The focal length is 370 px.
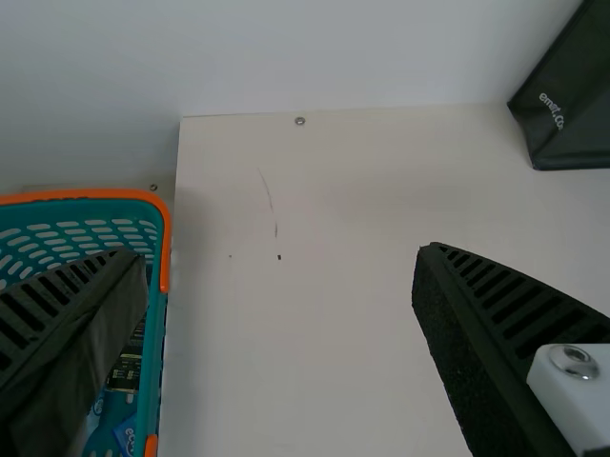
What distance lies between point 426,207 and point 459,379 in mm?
414

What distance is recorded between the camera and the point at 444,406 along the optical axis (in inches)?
14.80

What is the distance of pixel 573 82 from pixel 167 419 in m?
0.594

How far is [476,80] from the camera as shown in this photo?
51.9cm

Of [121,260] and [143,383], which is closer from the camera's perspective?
[121,260]

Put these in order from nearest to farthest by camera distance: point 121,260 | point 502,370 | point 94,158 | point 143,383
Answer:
point 502,370 → point 121,260 → point 143,383 → point 94,158

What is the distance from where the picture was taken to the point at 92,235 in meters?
0.482

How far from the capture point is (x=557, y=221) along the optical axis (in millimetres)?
472

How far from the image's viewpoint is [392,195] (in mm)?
482

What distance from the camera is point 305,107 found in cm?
53.3

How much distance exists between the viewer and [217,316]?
40.9 centimetres

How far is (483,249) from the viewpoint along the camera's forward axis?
453 millimetres

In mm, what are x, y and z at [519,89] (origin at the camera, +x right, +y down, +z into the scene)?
(313, -194, 537)

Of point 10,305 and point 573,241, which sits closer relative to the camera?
point 10,305

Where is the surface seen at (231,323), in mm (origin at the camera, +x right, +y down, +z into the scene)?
(-81, 110, 406)

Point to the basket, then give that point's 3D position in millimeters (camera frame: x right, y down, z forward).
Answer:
(153, 333), at (-139, 102, 339)

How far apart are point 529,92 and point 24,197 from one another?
2.178 ft

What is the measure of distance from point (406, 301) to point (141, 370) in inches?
11.01
